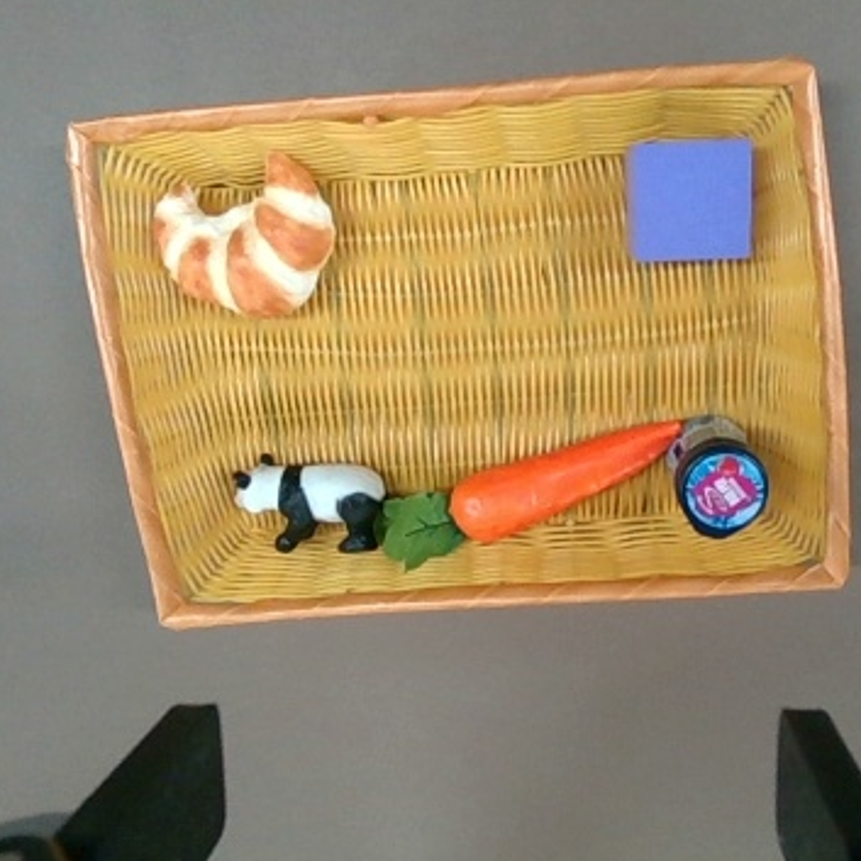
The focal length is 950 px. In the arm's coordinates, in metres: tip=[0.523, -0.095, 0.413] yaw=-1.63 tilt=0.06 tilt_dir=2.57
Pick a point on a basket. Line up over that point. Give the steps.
Basket: at (484, 325)
Going straight down, the gripper lands at: (562, 416)
Error right in the image: about -0.045 m
Error up in the image: about 0.054 m
Image right, in the arm's axes = (cos(yaw), sin(yaw)) = (cos(-1.63), sin(-1.63)) = (-0.059, -0.998)
Image up, in the arm's axes = (-sin(yaw), cos(yaw)) = (0.998, -0.059)
Move = error right * image right + error up * image up = -0.045 * (-0.059, -0.998) + 0.054 * (0.998, -0.059) = (0.057, 0.042) m
Target = tip + move = (0.523, -0.095) + (0.057, 0.042) = (0.580, -0.053) m
Distance to move = sqrt(0.057^2 + 0.042^2) = 0.071 m
Lined up before the move (within 0.02 m)? 0.071 >= 0.02, so no
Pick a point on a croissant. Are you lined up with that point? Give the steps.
Croissant: at (254, 257)
Going straight down, the gripper lands at: (562, 416)
Error right in the image: about -0.164 m
Error up in the image: about 0.096 m
Image right, in the arm's axes = (cos(yaw), sin(yaw)) = (cos(-1.63), sin(-1.63)) = (-0.059, -0.998)
Image up, in the arm's axes = (-sin(yaw), cos(yaw)) = (0.998, -0.059)
Move = error right * image right + error up * image up = -0.164 * (-0.059, -0.998) + 0.096 * (0.998, -0.059) = (0.105, 0.158) m
Target = tip + move = (0.523, -0.095) + (0.105, 0.158) = (0.628, 0.063) m
Distance to move = sqrt(0.105^2 + 0.158^2) = 0.190 m
Lined up (within 0.02 m)? 0.190 >= 0.02, so no
